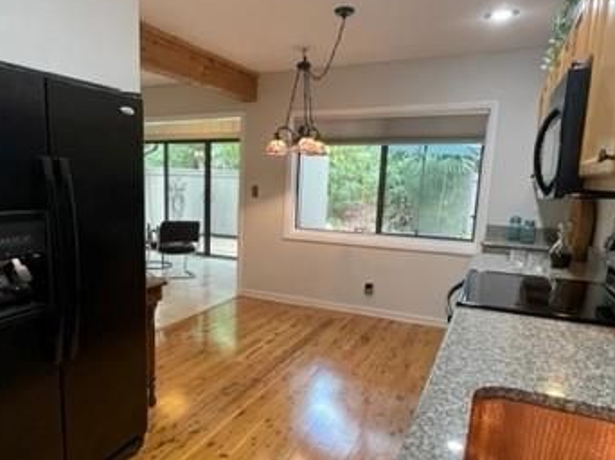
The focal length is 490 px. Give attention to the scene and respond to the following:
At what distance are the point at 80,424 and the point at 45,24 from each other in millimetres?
1597

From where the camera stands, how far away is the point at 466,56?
459 cm

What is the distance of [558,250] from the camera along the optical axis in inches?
140

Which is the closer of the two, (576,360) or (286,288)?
(576,360)

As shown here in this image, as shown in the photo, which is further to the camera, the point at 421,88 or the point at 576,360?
the point at 421,88

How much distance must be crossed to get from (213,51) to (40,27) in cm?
268

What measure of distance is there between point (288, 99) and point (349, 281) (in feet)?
6.59

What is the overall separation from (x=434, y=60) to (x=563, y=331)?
3482 mm

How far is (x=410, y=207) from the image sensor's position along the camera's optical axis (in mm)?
5201

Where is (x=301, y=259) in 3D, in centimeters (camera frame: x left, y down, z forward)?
(10, 34, 540)

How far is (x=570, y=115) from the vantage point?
160 cm

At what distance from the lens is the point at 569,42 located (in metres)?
2.38

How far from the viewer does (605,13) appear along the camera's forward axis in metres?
1.55

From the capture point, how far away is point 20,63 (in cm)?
172

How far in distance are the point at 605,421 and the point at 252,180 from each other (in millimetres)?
4634

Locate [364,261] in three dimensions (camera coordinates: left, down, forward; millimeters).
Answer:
(-546, 342, 5163)

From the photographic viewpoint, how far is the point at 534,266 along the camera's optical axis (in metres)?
3.29

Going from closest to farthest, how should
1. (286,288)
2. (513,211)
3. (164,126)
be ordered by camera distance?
(513,211), (286,288), (164,126)

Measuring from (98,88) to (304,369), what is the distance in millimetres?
2516

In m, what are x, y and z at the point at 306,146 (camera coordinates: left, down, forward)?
(0.04, -0.63, 3.85)

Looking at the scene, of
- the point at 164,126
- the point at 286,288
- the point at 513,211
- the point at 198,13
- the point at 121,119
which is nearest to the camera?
the point at 121,119

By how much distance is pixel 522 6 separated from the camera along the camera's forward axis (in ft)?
11.1

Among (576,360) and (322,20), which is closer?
(576,360)
